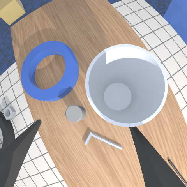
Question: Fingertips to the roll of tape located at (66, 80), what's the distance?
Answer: ~3.4 in

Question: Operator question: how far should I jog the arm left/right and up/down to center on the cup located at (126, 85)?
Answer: right 2.6 in and up 0.9 in

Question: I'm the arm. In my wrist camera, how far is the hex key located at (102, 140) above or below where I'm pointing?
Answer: down 2.3 in

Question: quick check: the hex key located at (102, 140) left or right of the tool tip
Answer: right

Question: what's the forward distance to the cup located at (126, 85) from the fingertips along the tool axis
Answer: ~3.0 in

